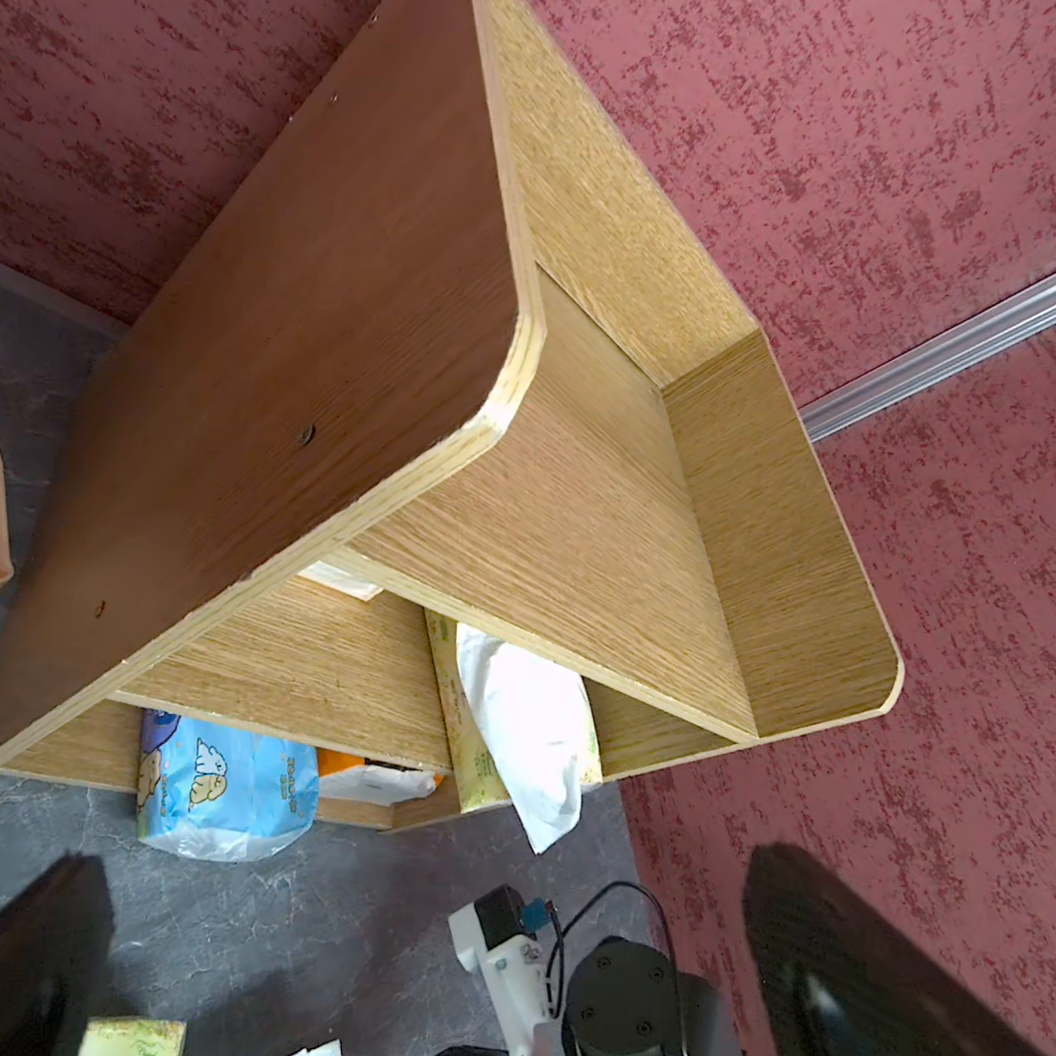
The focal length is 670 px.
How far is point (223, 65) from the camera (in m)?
0.437
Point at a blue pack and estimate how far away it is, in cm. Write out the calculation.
Pixel: (227, 787)
Opposite edges: (139, 776), (315, 815)
Size in the image = √((315 - 139)² + (815 - 776)²) = 180 px
True size ≈ 11.4 cm
Distance = focal length · true size / size in the image = 670 · 11.4 / 180 = 42.4 cm
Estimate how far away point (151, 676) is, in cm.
29.6
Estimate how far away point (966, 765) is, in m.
0.680
